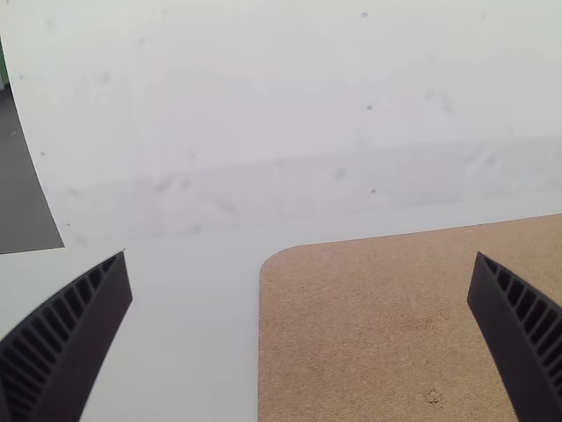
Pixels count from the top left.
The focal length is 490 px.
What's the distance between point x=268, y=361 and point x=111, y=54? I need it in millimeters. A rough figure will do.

513 mm

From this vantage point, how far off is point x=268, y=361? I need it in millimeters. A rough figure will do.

345 mm

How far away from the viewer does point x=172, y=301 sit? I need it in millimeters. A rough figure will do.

409 mm

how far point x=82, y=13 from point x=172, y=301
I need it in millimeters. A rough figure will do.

462 mm

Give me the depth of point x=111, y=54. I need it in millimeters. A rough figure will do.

624 mm

